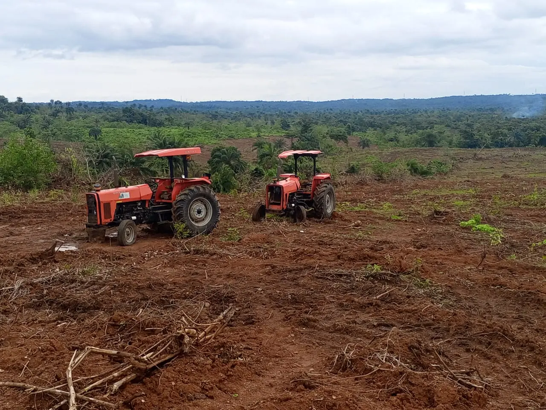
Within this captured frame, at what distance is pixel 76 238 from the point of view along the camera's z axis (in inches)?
416

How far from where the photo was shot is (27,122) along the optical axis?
149 feet

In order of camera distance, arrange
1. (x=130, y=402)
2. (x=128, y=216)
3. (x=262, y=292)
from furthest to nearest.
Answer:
(x=128, y=216), (x=262, y=292), (x=130, y=402)

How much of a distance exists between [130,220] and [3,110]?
187 feet

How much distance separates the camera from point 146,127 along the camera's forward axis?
162ft

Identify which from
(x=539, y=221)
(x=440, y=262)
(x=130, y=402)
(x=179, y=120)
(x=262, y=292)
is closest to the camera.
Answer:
(x=130, y=402)

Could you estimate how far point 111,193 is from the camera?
388 inches

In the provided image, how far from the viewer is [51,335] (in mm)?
5688

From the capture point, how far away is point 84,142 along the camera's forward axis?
29750 millimetres

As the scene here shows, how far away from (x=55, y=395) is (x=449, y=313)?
4.40 m

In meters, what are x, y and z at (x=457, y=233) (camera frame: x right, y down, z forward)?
(3.92, 0.61, 11.03)

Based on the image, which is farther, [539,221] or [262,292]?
[539,221]

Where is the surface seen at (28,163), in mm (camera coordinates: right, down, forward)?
(-7666, -1292, 16312)

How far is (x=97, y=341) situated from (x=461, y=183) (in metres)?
18.0

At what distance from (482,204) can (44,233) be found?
38.1ft

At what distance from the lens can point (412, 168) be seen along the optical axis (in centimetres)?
2391

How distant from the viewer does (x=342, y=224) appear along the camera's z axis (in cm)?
1242

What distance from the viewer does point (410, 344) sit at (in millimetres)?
5289

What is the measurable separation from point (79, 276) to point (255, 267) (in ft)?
8.69

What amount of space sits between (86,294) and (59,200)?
9.40m

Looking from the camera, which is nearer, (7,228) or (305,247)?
(305,247)

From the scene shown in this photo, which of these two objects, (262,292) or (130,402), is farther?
(262,292)

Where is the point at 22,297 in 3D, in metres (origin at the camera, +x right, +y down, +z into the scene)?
(-3.29, 1.22, 6.84)
